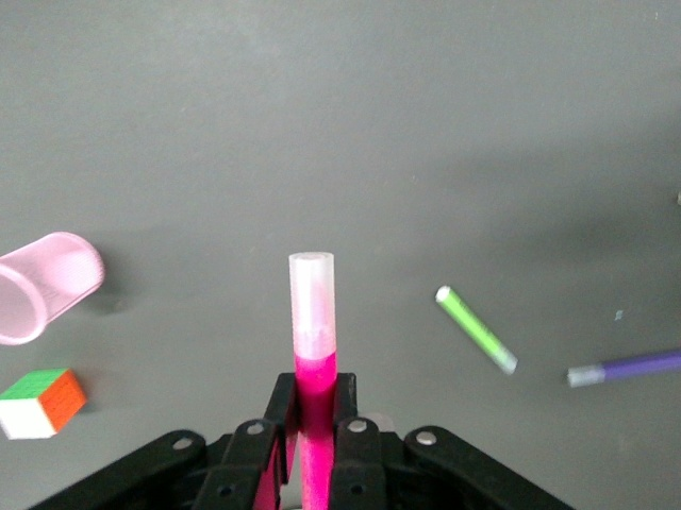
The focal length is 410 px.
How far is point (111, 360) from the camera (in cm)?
54.1
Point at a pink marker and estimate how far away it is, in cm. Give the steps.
Location: (313, 303)
Edge pixels: (297, 381), (335, 380)
Span in pixels = √((335 − 297)² + (381 − 380)²) = 38 px
Real span ≈ 1.4 cm
Distance = focal length × real span ÷ span in pixels = 410 × 1.4 ÷ 38 = 15.1 cm
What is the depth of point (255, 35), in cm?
36.9
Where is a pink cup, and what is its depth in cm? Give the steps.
Location: (50, 273)
Edge pixels: (24, 247), (57, 316)
Span in pixels = √((57 − 24)² + (316 − 247)²) = 76 px
Real span ≈ 8.1 cm
Distance = focal length × real span ÷ span in pixels = 410 × 8.1 ÷ 76 = 43.7 cm
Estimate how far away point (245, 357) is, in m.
0.517
